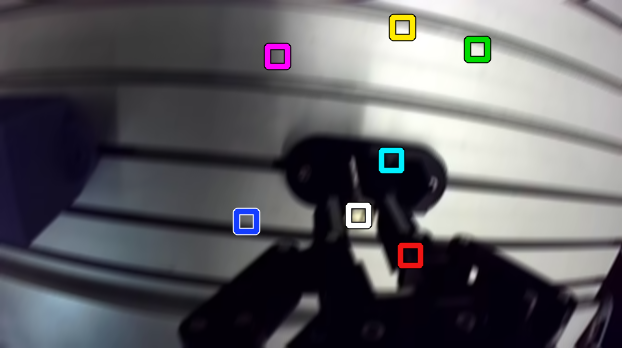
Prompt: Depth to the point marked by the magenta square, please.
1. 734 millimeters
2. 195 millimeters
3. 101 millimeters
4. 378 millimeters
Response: 2

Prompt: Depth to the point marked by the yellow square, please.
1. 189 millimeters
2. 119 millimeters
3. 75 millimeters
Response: 1

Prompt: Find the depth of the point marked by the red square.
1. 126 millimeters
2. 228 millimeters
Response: 1

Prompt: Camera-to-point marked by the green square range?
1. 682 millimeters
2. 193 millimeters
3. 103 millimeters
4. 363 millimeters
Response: 2

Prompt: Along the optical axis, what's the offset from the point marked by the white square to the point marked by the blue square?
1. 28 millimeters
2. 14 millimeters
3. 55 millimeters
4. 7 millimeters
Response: 3

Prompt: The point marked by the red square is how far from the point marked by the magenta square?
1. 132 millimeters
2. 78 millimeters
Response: 1

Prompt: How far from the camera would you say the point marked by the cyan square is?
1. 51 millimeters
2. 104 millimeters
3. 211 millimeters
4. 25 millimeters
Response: 3

